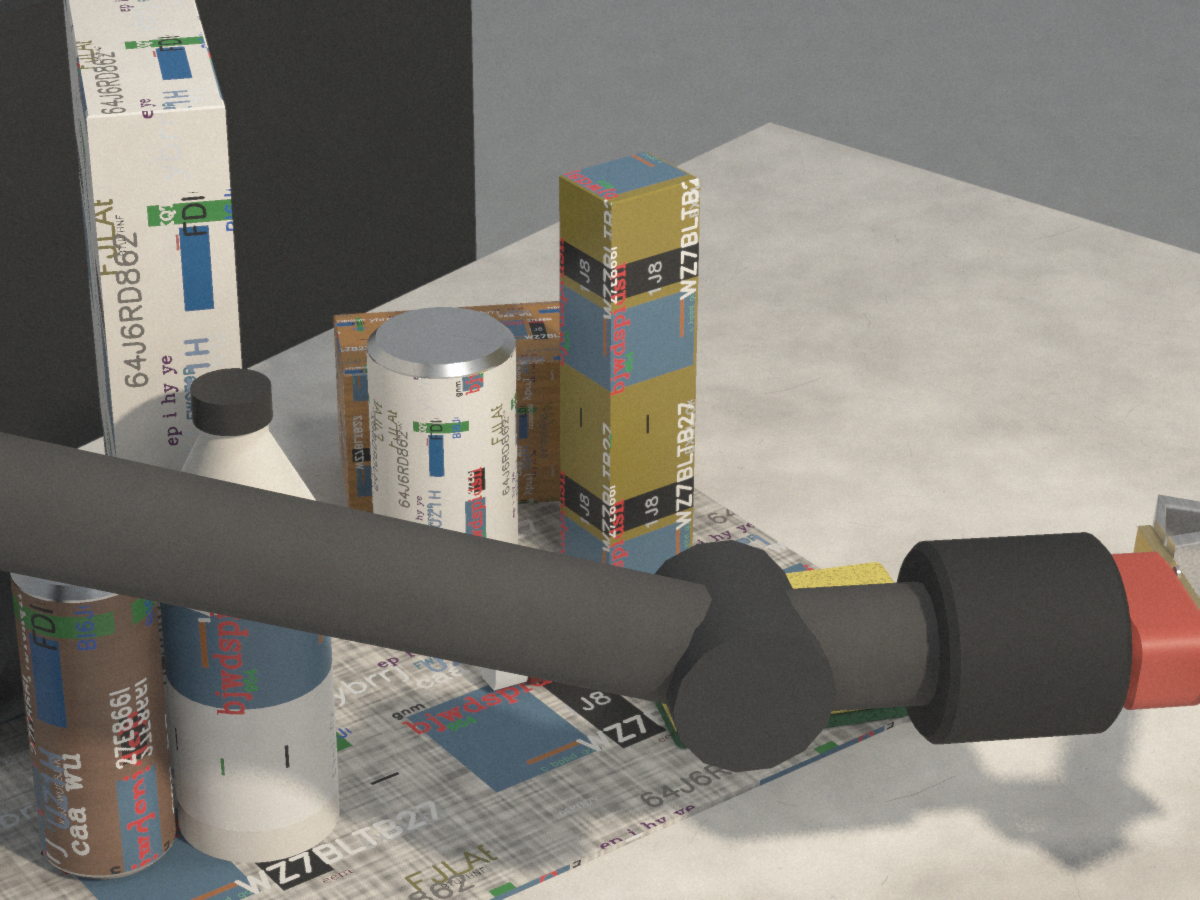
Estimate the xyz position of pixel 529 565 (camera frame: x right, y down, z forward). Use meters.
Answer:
(-0.024, 0.040, 0.975)

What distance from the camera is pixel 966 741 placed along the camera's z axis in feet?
3.361

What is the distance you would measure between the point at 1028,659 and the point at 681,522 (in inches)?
12.84

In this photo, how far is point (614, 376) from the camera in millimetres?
1241

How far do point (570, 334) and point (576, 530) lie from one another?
0.324ft

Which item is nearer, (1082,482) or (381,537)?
(381,537)

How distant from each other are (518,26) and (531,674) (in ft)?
9.304

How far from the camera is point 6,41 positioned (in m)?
1.652

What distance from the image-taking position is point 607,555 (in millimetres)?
1285

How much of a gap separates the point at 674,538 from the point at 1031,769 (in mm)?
214

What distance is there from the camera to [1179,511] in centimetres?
109.9

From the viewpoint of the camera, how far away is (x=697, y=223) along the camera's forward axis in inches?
48.61

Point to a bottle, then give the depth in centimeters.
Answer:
(248, 672), 107.2 centimeters

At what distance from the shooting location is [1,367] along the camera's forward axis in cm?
172.9

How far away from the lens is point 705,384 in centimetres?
148.5

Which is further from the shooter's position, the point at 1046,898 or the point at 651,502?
the point at 651,502

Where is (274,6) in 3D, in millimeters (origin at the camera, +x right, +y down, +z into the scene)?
(-209, -284, 1813)

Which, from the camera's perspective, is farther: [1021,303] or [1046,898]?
[1021,303]
